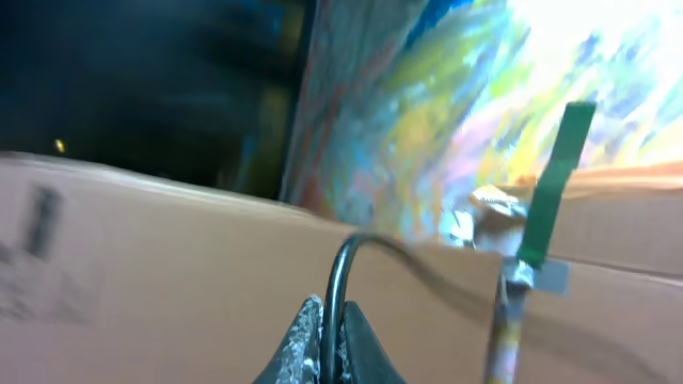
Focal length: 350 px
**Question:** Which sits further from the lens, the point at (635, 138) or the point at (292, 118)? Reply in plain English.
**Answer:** The point at (292, 118) is more distant.

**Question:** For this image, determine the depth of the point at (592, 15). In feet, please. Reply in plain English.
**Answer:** The point at (592, 15) sits about 1.9 feet away.

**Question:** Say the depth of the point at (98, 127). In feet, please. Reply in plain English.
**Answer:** Its depth is about 6.8 feet.

